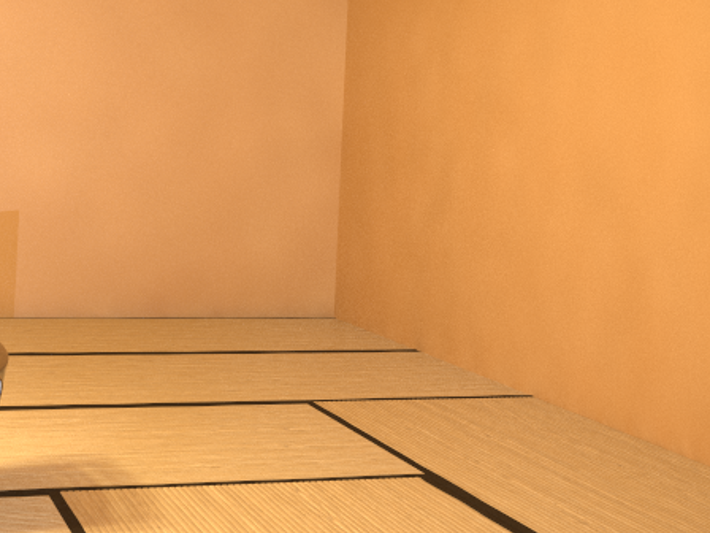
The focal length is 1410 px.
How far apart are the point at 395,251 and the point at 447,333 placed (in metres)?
0.61

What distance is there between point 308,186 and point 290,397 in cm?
211

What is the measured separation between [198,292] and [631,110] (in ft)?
8.83

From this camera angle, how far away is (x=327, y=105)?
655cm

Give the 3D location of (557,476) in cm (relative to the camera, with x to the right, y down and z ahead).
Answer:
(52, 54, 372)

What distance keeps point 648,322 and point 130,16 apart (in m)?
2.98

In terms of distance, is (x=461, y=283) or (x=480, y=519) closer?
(x=480, y=519)

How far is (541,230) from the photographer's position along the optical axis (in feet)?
15.8

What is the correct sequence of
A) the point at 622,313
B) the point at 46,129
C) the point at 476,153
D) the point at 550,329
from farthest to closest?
the point at 46,129
the point at 476,153
the point at 550,329
the point at 622,313

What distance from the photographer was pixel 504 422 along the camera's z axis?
439 centimetres

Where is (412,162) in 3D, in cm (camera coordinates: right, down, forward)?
(24, -43, 582)

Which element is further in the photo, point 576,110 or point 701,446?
point 576,110

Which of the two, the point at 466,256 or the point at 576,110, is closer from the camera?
the point at 576,110

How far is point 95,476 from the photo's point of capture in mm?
3449

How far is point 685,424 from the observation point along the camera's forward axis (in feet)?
13.3

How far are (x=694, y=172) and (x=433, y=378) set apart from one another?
1473 millimetres

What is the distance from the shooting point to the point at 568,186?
183 inches

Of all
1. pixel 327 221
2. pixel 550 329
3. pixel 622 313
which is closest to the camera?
pixel 622 313

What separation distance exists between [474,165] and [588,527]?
226 centimetres

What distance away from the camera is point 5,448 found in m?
3.68

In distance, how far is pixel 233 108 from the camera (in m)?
6.38

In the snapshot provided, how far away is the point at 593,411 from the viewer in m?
4.50

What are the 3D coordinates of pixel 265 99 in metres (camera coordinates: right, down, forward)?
(-0.41, -0.77, 6.43)
